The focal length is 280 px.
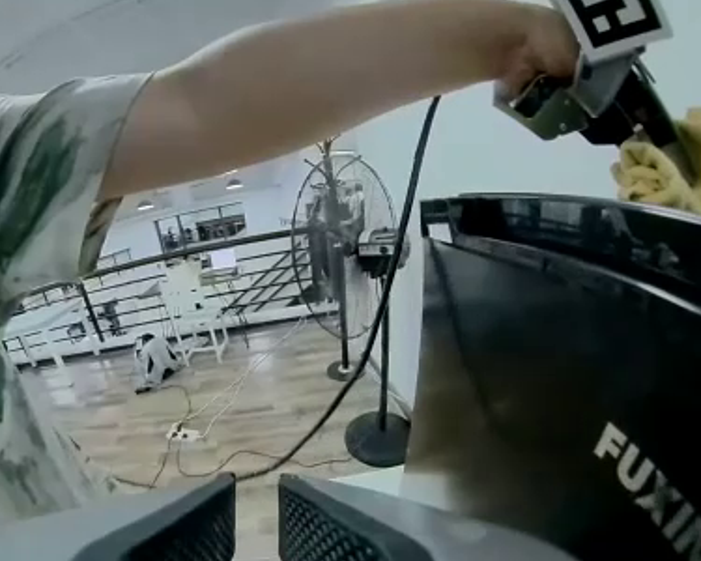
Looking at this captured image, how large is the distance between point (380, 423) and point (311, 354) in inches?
42.44

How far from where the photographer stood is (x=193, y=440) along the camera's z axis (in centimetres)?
135.1

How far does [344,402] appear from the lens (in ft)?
5.70

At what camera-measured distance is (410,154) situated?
1268mm

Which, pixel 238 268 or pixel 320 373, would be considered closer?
pixel 320 373

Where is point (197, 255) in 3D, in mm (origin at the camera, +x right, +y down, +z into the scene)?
(-1435, -295, 2484)

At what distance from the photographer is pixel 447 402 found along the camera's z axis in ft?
0.69

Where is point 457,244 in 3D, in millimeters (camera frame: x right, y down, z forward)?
(68, -24, 190)

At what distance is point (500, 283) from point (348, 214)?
169.4cm

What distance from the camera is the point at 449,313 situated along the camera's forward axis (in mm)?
207

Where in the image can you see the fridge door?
[647,489]

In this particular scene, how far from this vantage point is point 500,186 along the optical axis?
85.2cm

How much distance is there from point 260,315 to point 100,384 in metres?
1.86

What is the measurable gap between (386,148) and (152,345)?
7.435 feet

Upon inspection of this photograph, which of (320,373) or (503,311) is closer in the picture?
(503,311)

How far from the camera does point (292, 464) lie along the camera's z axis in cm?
124.9

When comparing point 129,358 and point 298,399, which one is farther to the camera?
point 129,358

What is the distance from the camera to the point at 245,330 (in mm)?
2880
